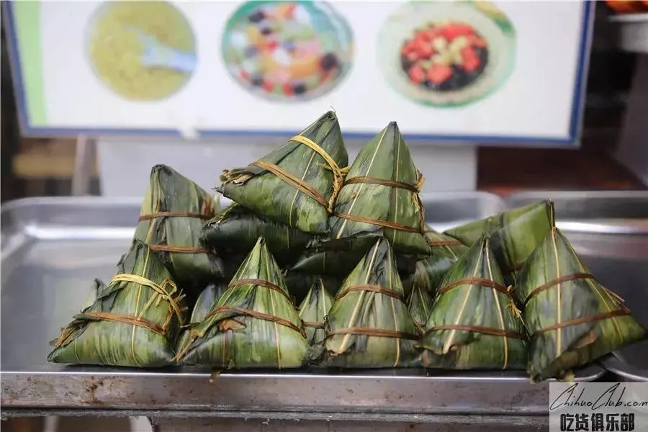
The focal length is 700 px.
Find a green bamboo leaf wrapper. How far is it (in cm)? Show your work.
Location: (127, 317)
Edges: (55, 362), (170, 280)
Apparent size = √((170 − 55)² + (362 − 280)²) = 141 px
Real size ≈ 9.0 cm
Depth = focal length × real size ÷ apparent size = 700 × 9.0 ÷ 141 = 44.7 cm
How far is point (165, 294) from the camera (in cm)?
46.3
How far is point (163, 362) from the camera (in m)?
0.438
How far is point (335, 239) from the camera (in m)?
0.457
